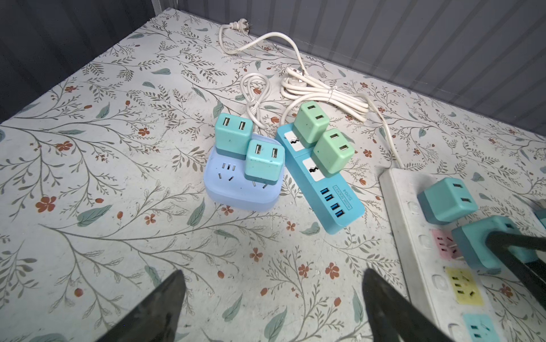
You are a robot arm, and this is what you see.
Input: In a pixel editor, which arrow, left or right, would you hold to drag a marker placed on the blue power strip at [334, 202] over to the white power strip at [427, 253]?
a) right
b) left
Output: a) right
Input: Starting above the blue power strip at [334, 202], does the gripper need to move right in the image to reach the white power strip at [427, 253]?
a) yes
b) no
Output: a) yes
